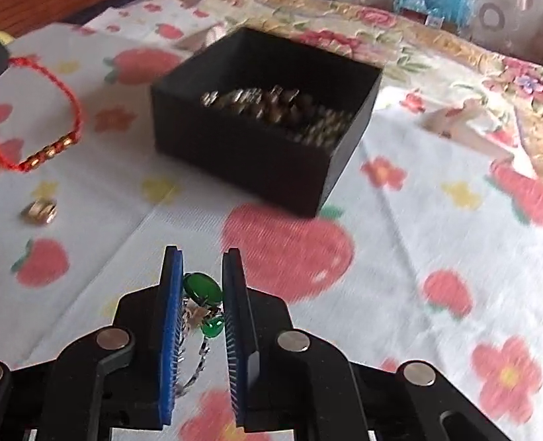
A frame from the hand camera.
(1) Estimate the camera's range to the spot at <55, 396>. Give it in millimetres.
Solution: 59 millimetres
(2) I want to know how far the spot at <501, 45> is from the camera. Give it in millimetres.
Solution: 1669 millimetres
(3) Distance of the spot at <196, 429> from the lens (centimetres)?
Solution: 16.7 centimetres
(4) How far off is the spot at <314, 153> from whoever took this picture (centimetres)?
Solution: 22.0 centimetres
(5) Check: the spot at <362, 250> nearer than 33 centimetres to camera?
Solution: Yep
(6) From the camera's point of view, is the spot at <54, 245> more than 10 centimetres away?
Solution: Yep
